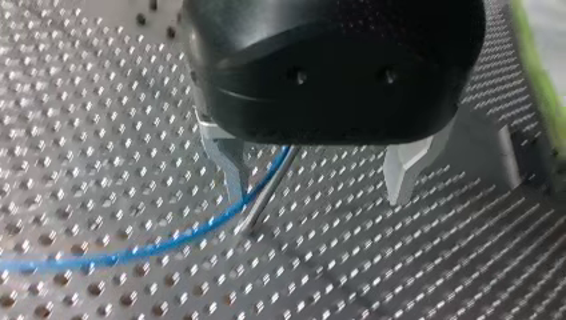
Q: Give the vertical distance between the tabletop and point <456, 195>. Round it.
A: 0 cm.
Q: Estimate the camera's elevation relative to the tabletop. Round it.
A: 27 cm.
